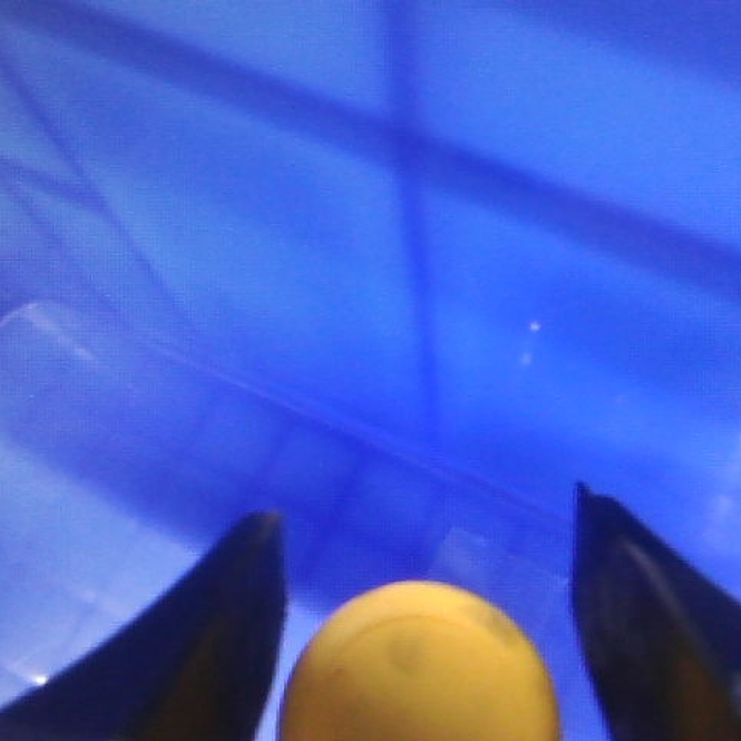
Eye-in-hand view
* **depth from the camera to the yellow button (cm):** 10.5
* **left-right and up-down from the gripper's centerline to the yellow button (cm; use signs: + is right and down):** (-0.3, 0.6)
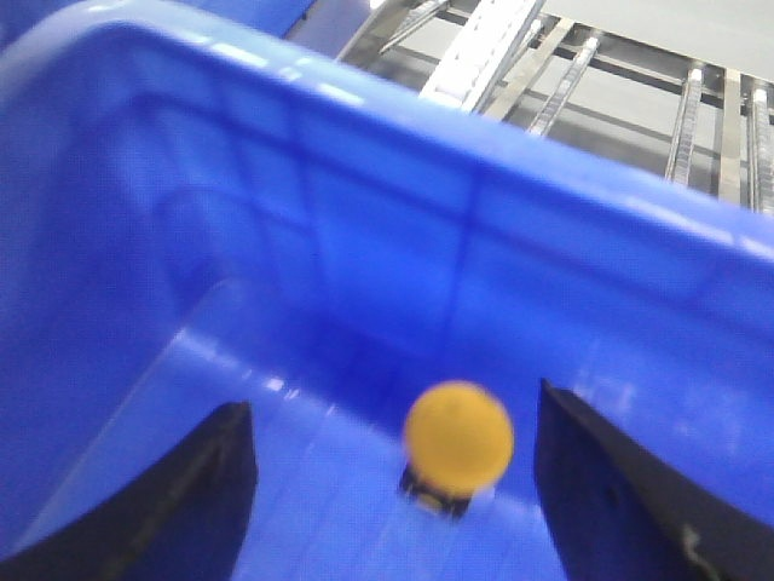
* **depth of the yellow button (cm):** 21.1
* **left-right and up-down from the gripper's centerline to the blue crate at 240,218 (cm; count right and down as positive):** (-6.8, -0.2)
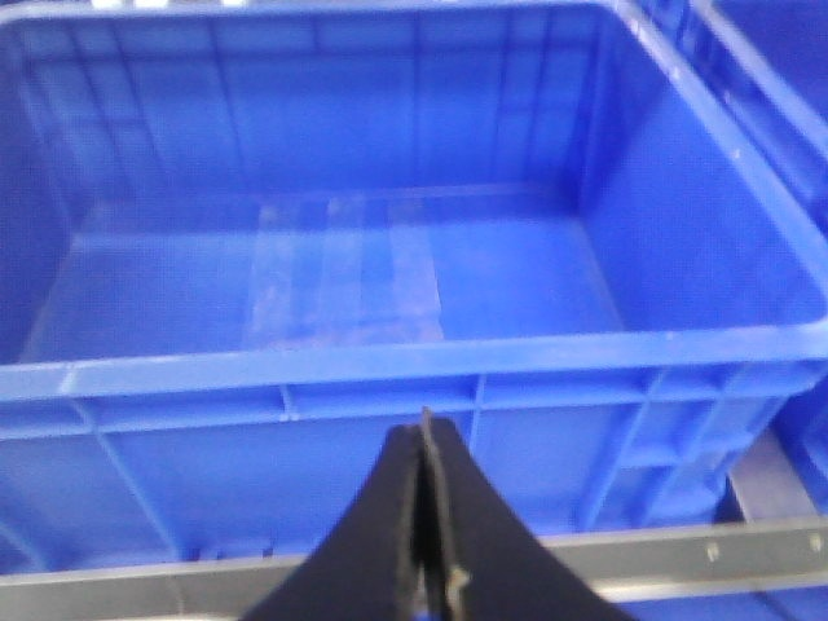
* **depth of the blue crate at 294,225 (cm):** 51.4
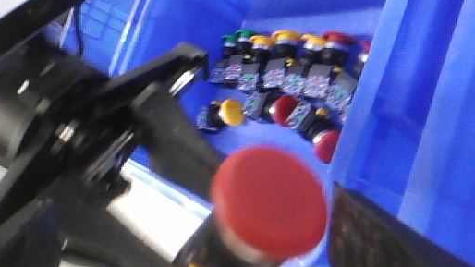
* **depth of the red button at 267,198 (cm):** 13.9
